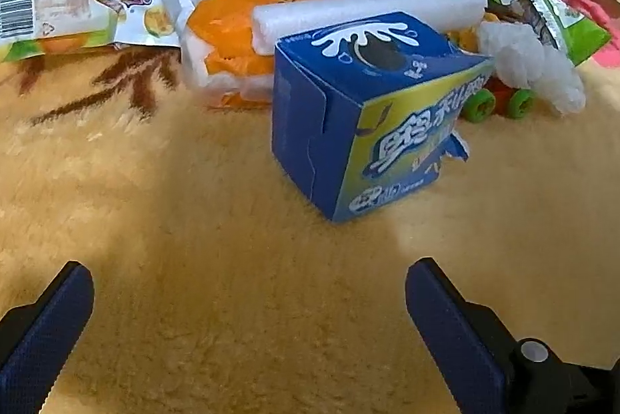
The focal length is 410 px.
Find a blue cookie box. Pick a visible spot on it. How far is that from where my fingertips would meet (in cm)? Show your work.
Where the fingertips would meet: at (251, 263), depth ≈ 13.1 cm
Blue cookie box: at (373, 117), depth ≈ 11.8 cm
Ahead = object depth - fingertip depth = 11.8 - 13.1 = -1.3 cm
Right of the fingertips ≈ 3.6 cm
Down from the fingertips ≈ -4.6 cm
Total distance = √(ahead² + right² + down²) = √((-1.3)² + 3.6² + (-4.6)²) = 6.0 cm
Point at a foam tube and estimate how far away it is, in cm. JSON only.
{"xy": [368, 7], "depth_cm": 16.3}
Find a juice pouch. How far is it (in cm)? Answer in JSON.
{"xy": [63, 17], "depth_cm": 20.1}
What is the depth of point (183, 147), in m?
0.182
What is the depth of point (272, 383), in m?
0.115
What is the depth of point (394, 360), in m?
0.118
